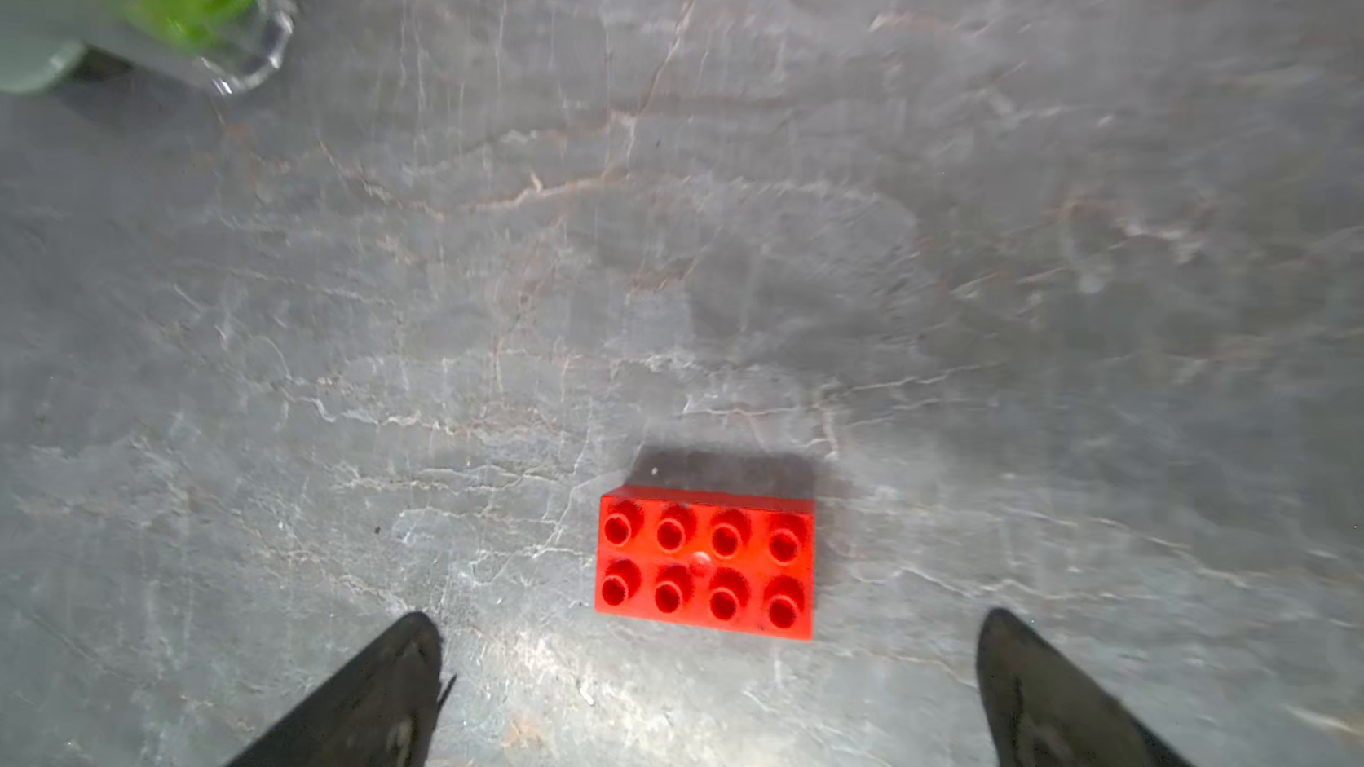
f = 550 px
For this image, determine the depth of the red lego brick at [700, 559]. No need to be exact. 16 cm
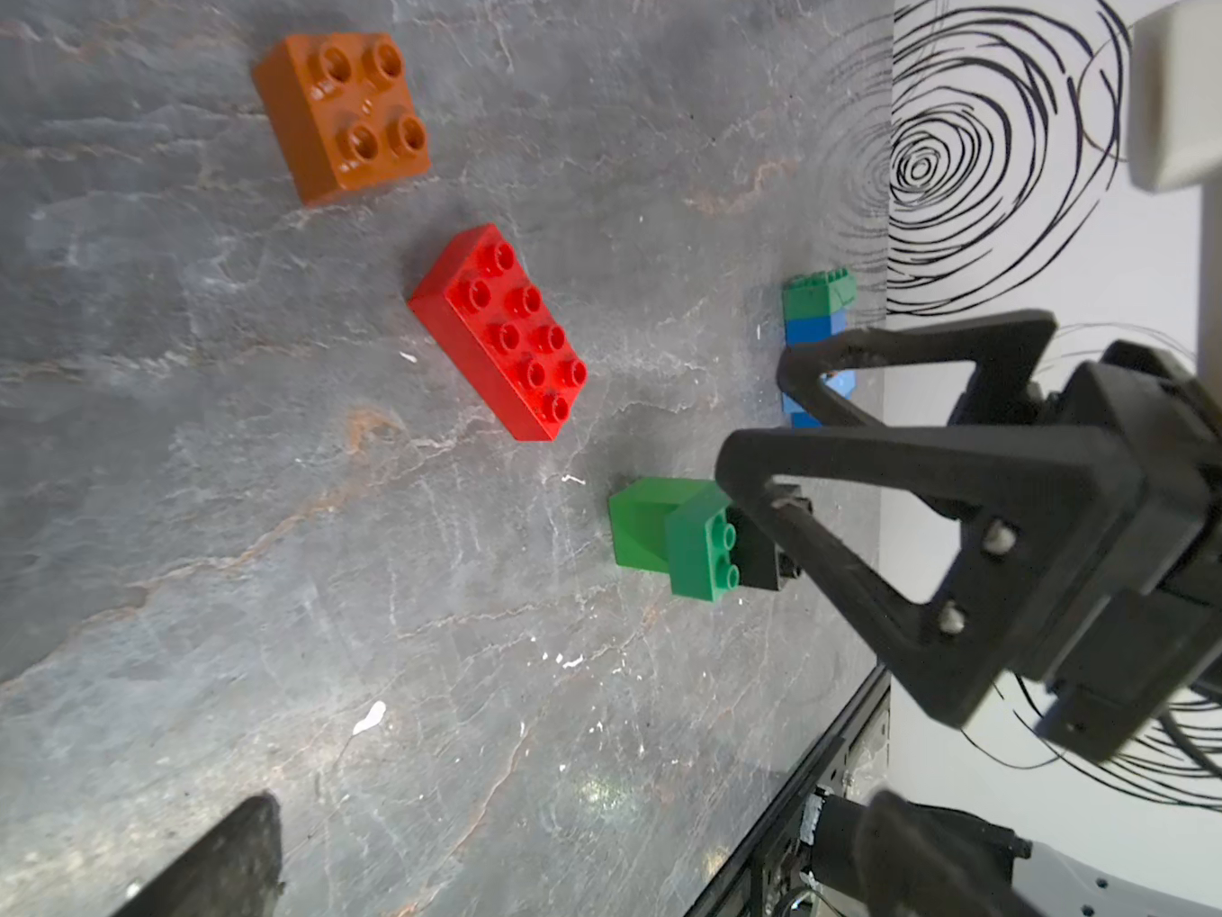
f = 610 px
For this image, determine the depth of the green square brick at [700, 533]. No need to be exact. 23 cm
